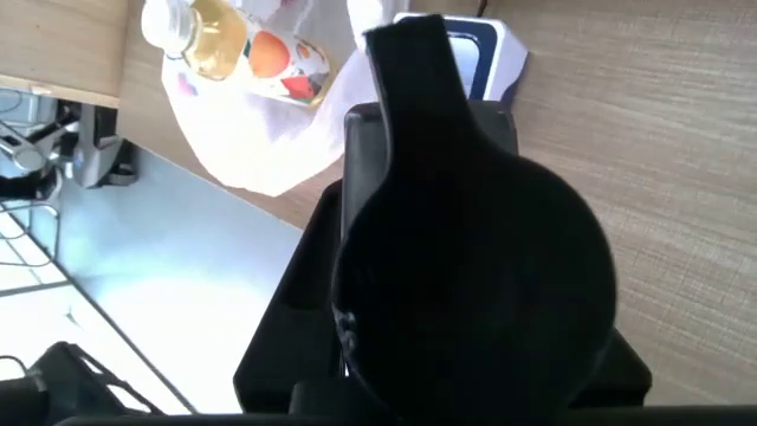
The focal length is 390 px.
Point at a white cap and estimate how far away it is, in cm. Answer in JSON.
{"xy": [169, 19], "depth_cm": 28.1}
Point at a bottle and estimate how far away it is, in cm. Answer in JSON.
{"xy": [230, 49], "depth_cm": 30.9}
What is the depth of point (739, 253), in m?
0.233
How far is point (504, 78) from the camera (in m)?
0.282
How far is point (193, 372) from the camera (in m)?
1.712
